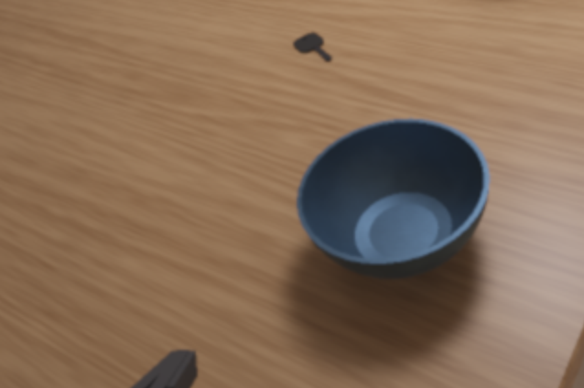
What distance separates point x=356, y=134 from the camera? About 43.9cm
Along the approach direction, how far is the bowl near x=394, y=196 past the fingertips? About 28.8cm
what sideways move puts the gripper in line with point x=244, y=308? Left 9.6cm
